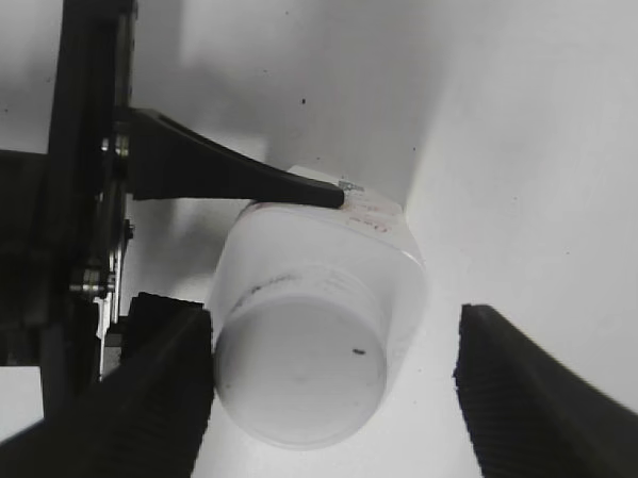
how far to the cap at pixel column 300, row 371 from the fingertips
10 millimetres
